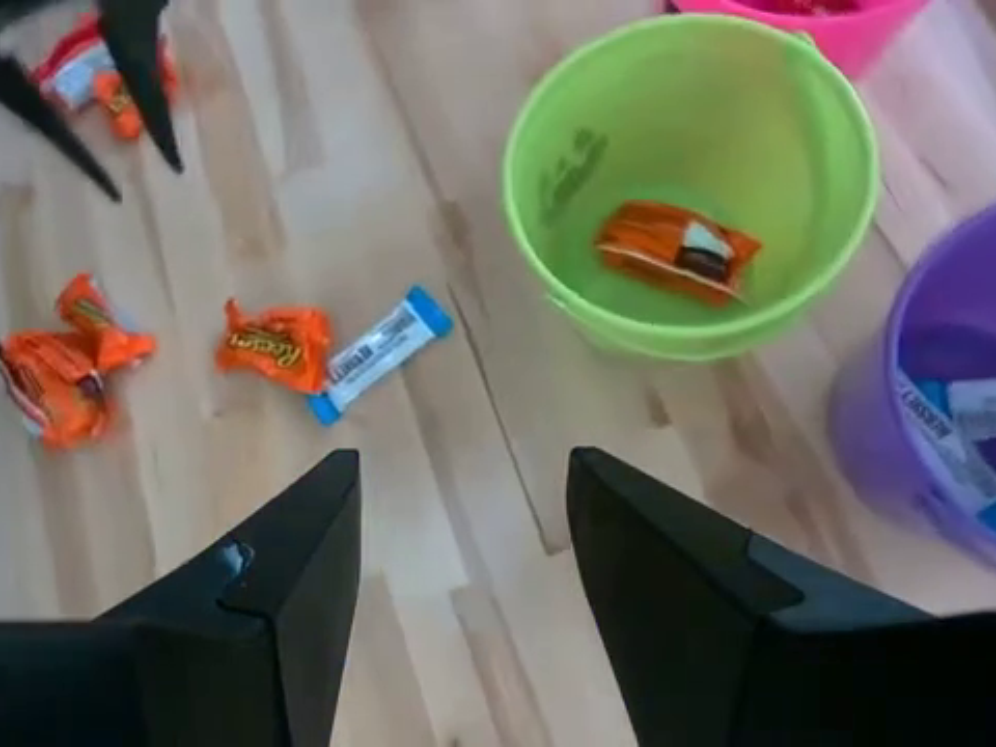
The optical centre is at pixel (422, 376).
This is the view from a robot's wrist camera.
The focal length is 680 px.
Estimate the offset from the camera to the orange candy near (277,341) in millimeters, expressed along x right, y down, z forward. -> (-84, -17, 406)
